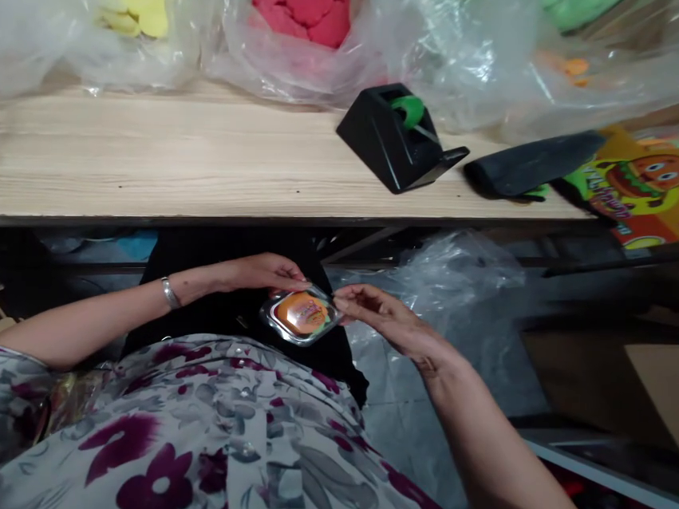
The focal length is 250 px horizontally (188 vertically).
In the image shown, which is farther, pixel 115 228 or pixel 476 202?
pixel 115 228

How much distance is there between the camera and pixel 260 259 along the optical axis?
0.28 metres

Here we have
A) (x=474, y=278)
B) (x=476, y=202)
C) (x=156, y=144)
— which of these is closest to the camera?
(x=156, y=144)

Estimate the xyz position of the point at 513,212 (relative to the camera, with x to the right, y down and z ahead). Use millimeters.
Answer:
(209, -72, 430)

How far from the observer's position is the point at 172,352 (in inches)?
9.73

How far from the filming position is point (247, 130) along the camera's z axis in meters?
0.32

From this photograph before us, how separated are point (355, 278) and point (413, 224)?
0.51m

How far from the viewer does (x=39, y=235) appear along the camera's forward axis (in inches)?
19.20

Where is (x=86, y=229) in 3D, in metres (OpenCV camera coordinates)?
(-0.819, -0.120, 0.602)

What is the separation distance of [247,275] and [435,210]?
26.0 centimetres

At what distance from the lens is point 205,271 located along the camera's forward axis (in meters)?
0.24

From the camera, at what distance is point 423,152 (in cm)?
32.9

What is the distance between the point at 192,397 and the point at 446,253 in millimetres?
948

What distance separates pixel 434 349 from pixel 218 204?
310 mm

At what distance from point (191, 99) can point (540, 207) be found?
505 mm

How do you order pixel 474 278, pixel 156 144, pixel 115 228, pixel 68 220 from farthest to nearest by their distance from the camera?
pixel 474 278, pixel 115 228, pixel 156 144, pixel 68 220

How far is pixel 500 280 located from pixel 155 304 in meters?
1.26

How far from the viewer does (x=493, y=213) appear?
0.42m

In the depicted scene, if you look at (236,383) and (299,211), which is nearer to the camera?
(236,383)

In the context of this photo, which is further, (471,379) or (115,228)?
(115,228)

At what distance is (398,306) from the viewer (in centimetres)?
33.1

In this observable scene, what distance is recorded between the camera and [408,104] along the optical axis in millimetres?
314

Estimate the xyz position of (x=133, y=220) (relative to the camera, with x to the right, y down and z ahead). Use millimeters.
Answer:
(-220, -52, 218)
